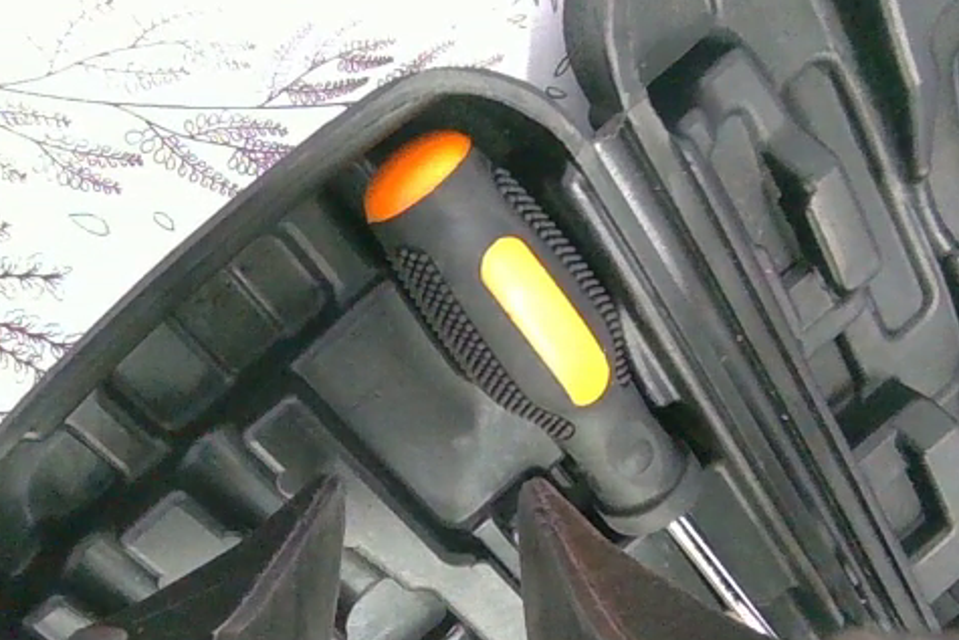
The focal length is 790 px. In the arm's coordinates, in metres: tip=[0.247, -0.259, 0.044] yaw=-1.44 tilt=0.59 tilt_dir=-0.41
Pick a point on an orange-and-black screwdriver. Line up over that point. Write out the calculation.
Orange-and-black screwdriver: pixel (511, 301)
Where the gripper would land: (403, 456)
Gap right in the picture ≈ 0.017 m
Gap up in the picture ≈ 0.035 m
Picture right, in the arm's axes = (cos(yaw), sin(yaw)) = (cos(-1.44), sin(-1.44)) = (0.130, -0.991)
Picture up, in the arm's axes = (-sin(yaw), cos(yaw)) = (0.991, 0.130)
Move = gap right × picture right + gap up × picture up = 0.017 × (0.130, -0.991) + 0.035 × (0.991, 0.130) = (0.037, -0.012) m
Target = tip + move = (0.247, -0.259) + (0.037, -0.012) = (0.284, -0.271) m
Distance to move = √(0.037² + (-0.012)²) = 0.039 m
Lined up before the move (within 0.02 m)? 0.039 ≥ 0.02, so no
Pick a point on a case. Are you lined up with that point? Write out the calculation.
Case: pixel (820, 192)
Where the gripper would land: (403, 456)
Gap right in the picture ≈ 0.091 m
Gap up in the picture ≈ 0.052 m
Picture right, in the arm's axes = (cos(yaw), sin(yaw)) = (cos(-1.44), sin(-1.44)) = (0.130, -0.991)
Picture up, in the arm's axes = (-sin(yaw), cos(yaw)) = (0.991, 0.130)
Move = gap right × picture right + gap up × picture up = 0.091 × (0.130, -0.991) + 0.052 × (0.991, 0.130) = (0.063, -0.083) m
Target = tip + move = (0.247, -0.259) + (0.063, -0.083) = (0.310, -0.342) m
Distance to move = √(0.063² + (-0.083)²) = 0.104 m
Lined up (within 0.02 m)? 0.104 ≥ 0.02, so no
